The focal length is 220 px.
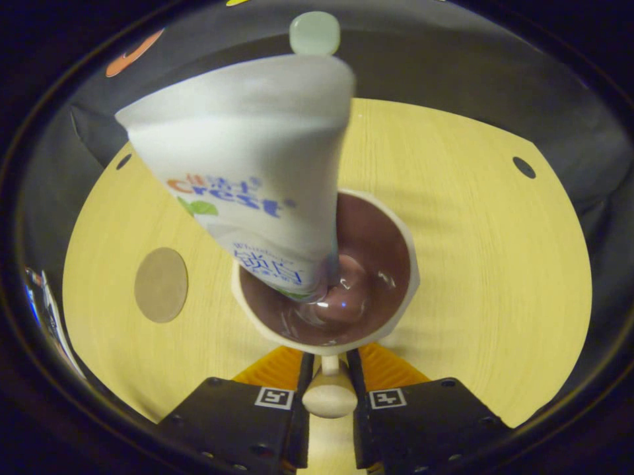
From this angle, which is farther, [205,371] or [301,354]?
[205,371]

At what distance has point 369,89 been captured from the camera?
0.280 m

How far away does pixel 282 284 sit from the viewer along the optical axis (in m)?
0.093

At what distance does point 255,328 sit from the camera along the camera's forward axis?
0.164 meters

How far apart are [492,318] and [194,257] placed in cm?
31.7

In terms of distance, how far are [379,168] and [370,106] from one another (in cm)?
18.2

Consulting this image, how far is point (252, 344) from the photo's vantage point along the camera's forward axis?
15.8cm

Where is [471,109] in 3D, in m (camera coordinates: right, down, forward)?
(0.283, -0.283, 0.245)

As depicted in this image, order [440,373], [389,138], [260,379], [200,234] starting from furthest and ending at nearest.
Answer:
[389,138], [200,234], [440,373], [260,379]

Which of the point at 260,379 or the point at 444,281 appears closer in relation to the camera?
the point at 260,379

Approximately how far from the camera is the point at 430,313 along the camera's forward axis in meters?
0.155

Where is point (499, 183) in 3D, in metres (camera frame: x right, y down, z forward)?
(0.253, -0.090, 0.204)

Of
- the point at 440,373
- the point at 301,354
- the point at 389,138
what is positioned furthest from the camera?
the point at 389,138

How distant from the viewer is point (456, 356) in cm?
13.2

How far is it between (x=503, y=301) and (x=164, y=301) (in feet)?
1.204

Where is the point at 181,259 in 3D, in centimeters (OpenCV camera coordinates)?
(-15.1, 2.6, 19.8)

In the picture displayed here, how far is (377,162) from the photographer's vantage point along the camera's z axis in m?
0.232

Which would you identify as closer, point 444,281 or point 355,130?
point 444,281

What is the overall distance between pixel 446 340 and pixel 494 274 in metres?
0.095

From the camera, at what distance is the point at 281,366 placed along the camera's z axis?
0.090m

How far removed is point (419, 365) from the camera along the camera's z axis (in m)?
0.135

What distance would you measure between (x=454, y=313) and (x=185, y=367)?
0.277 meters

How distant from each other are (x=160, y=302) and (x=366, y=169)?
0.295 m
